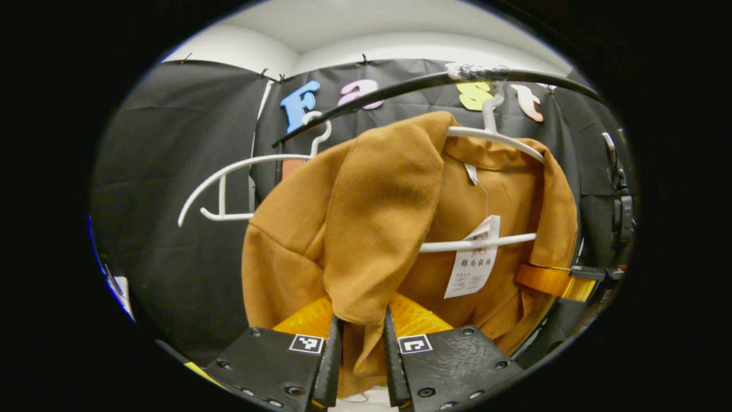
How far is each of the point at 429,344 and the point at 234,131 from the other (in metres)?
1.032

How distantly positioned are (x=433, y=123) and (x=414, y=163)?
3.8 centimetres

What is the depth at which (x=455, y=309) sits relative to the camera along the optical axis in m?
0.141

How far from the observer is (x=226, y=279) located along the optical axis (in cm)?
62.3

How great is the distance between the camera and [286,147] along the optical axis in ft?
2.571

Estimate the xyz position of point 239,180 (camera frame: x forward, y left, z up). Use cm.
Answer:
(71.5, 62.6, 15.9)

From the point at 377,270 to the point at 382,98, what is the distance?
0.634 ft

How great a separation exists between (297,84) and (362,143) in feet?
3.470

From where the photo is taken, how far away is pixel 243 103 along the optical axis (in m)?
0.632

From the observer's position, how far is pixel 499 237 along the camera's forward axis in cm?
13.4

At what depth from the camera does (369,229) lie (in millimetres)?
96

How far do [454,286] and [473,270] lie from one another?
0.023 m

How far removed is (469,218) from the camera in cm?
12.7

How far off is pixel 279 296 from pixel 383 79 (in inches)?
36.71

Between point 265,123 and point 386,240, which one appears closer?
point 386,240

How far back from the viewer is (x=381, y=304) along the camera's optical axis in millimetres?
89

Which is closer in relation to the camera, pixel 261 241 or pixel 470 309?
pixel 261 241

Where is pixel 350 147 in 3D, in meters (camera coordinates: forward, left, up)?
(0.102, 0.012, 0.041)

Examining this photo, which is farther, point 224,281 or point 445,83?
point 224,281

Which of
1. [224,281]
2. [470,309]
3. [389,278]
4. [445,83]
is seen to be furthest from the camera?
[224,281]

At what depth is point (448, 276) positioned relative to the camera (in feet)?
0.443

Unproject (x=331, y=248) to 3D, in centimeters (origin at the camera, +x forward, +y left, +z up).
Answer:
(10.1, 2.2, -2.5)

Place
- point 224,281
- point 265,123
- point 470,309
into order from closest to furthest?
1. point 470,309
2. point 224,281
3. point 265,123
